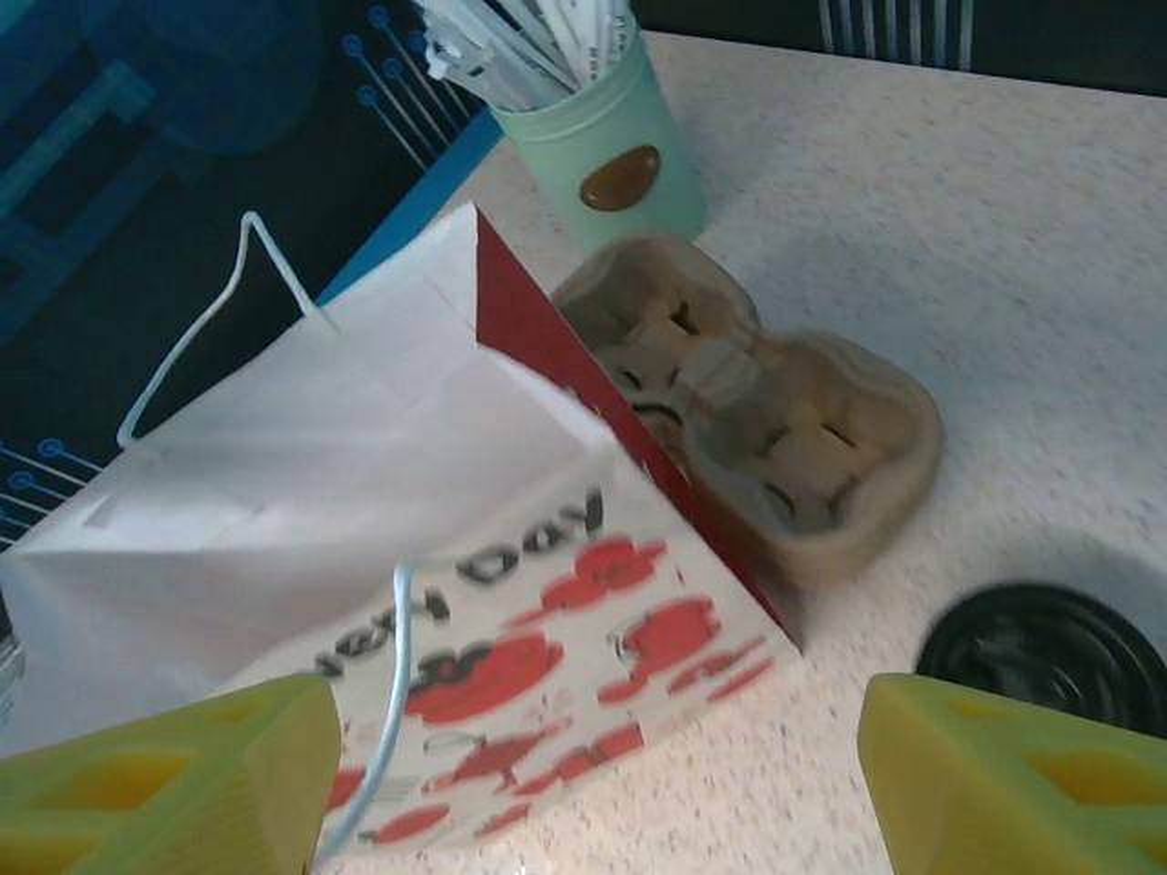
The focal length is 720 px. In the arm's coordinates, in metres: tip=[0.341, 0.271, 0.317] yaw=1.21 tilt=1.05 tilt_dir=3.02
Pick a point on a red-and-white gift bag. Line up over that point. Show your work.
Red-and-white gift bag: at (394, 432)
Where the gripper would land: (845, 825)
Offset right in the image: about -0.118 m
Offset up in the image: about 0.123 m
Image right, in the arm's axes = (cos(yaw), sin(yaw)) = (cos(1.21), sin(1.21)) = (0.353, 0.936)
Image up, in the arm's axes = (-sin(yaw), cos(yaw)) = (-0.936, 0.353)
Move = offset right * image right + offset up * image up = -0.118 * (0.353, 0.936) + 0.123 * (-0.936, 0.353) = (-0.157, -0.067) m
Goal = tip + move = (0.341, 0.271) + (-0.157, -0.067) = (0.184, 0.204) m
Distance to move = sqrt((-0.157)^2 + (-0.067)^2) = 0.171 m
Already lined up (within 0.02 m)? 0.171 >= 0.02, so no
